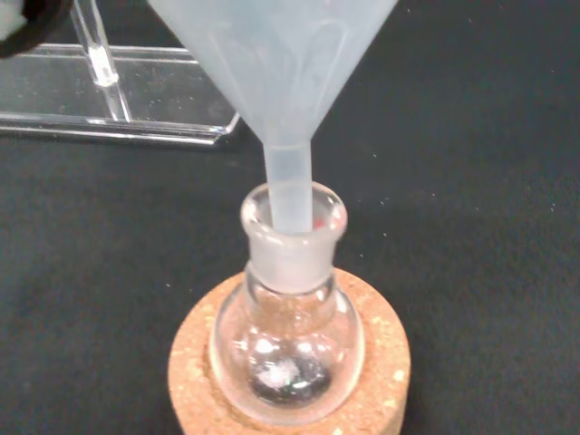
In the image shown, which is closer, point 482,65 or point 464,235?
point 464,235

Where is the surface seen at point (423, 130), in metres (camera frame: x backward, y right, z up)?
(-0.314, 0.074, 0.050)

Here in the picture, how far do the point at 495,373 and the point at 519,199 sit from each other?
9.9 centimetres

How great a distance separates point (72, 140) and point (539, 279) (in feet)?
0.852

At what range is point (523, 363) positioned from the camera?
203mm

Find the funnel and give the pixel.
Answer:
(276,68)

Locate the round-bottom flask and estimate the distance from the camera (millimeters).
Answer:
(287,336), 151 millimeters

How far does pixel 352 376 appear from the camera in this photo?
0.513 ft

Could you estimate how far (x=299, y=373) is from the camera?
151 millimetres

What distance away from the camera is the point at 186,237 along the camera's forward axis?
262 mm

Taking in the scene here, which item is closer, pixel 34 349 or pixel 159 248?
pixel 34 349

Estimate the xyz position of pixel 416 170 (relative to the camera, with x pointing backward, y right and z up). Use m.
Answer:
(-0.288, 0.064, 0.025)

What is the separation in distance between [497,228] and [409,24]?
218 millimetres

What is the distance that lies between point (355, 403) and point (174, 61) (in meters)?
0.293

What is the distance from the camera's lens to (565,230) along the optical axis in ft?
0.823

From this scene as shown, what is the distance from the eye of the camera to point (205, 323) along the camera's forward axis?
0.180 m

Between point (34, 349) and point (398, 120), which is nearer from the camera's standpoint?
point (34, 349)

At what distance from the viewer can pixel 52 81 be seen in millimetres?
370

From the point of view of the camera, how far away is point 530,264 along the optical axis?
23.7 centimetres
